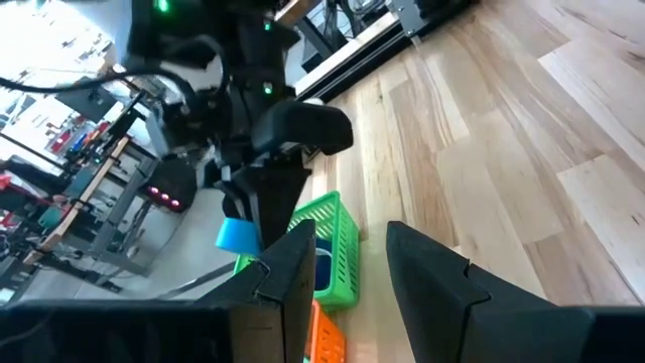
(1) After going 35 centimetres forward, am I still short of the green basket at column 337, row 230?
Solution: nope
(2) gripper axis vs the green basket at column 337, row 230: inside 5 centimetres?
Solution: nope
